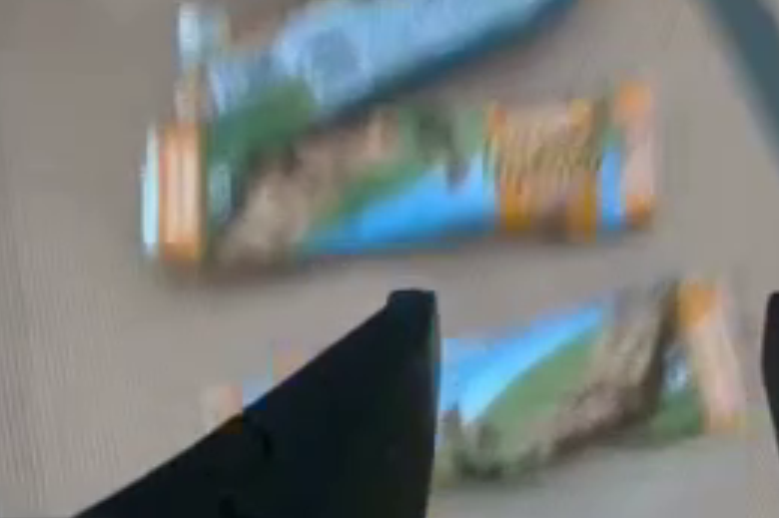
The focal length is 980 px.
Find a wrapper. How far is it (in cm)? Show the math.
Position in the image: (429, 172)
Edge pixels: (144, 200), (658, 159)
Apparent size = √((658 - 144)² + (200 - 159)²) = 516 px
True size ≈ 14.0 cm
Depth = focal length × true size / apparent size = 980 × 14.0 / 516 = 26.6 cm
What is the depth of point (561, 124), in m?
0.269
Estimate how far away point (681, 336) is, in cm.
25.7
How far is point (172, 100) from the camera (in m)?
0.284
